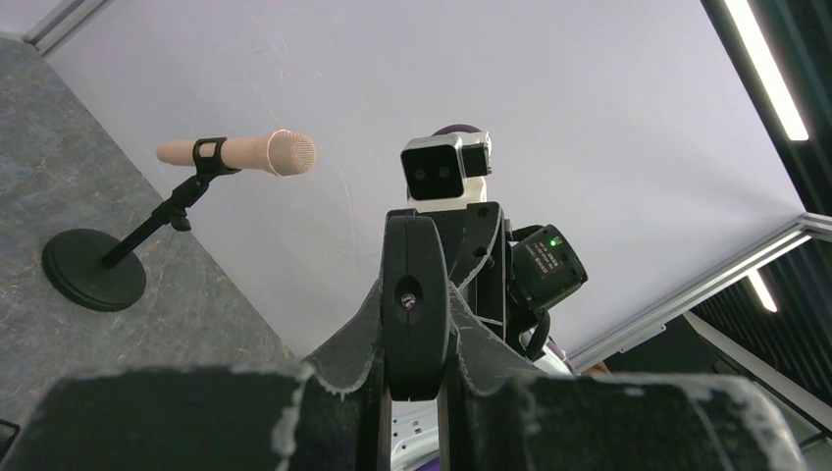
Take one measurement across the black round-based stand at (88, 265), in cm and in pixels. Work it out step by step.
Real size: about 11.2 cm
Edge pixels: (56, 237), (131, 303)
Size in pixels = sqrt((131 - 56)^2 + (303 - 237)^2) = 100 px
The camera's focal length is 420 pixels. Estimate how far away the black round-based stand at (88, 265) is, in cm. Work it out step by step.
Distance from the camera = focal length * real size / size in pixels = 420 * 11.2 / 100 = 47.0 cm
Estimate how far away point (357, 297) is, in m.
0.814
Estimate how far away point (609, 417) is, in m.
0.033
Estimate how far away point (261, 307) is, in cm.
78.8
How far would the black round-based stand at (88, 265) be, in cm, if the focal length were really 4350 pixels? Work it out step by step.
Distance from the camera = focal length * real size / size in pixels = 4350 * 11.2 / 100 = 487.2 cm
